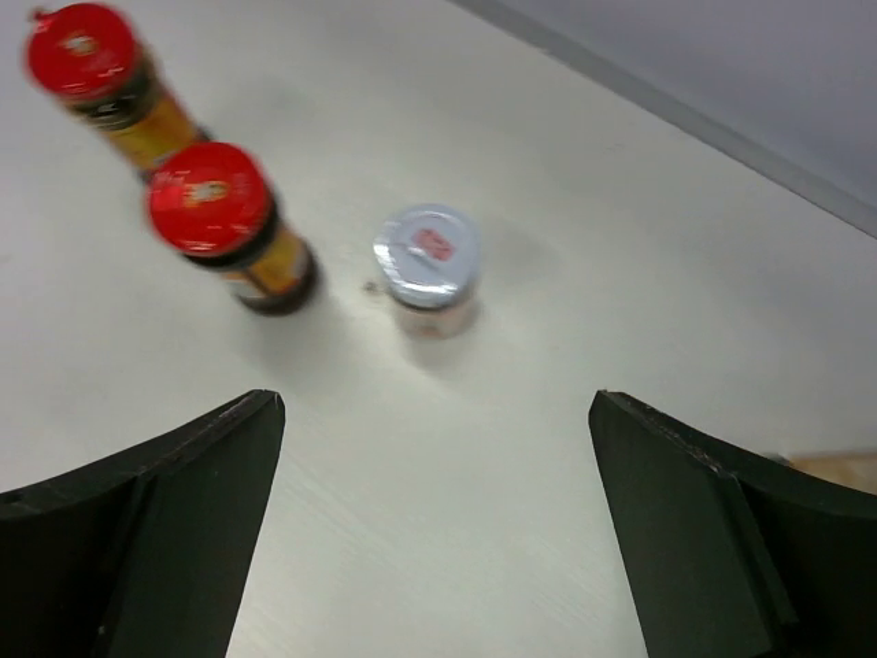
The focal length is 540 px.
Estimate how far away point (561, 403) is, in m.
0.381
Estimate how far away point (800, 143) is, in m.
0.423
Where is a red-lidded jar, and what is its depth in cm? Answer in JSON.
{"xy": [214, 209], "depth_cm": 28.2}
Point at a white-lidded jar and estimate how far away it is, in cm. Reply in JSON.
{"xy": [428, 247], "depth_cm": 31.4}
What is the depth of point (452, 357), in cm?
39.1
